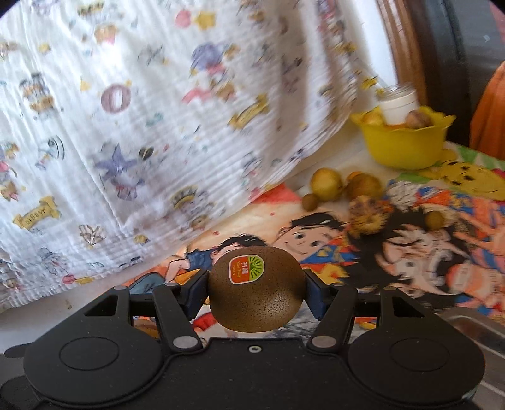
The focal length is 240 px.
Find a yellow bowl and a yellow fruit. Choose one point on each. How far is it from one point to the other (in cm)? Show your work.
Yellow bowl: pixel (402, 148), depth ≈ 34.1 cm
Yellow fruit: pixel (327, 184), depth ≈ 34.9 cm
Gap across the image ≈ 16.1 cm
Depth gap = 34.9 - 34.1 = 0.8 cm
Straight-line distance = √(gap across the image² + depth gap²) = √(16.1² + 0.8²) = 16.1 cm
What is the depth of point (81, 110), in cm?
18.8
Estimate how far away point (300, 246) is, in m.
0.30
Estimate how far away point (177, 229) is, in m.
0.30
